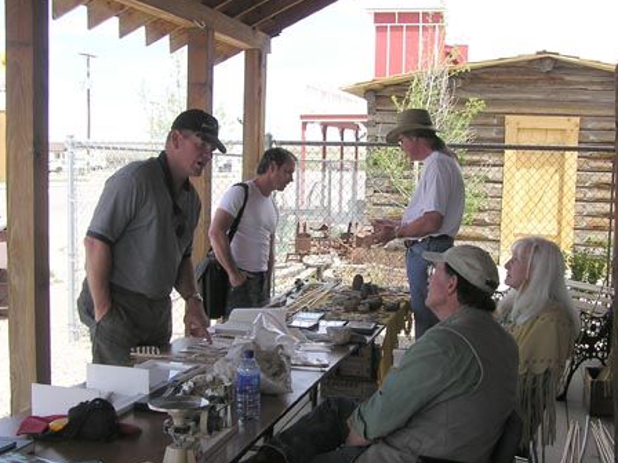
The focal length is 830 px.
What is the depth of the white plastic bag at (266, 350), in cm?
321.3
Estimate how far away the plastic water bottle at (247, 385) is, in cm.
282.8
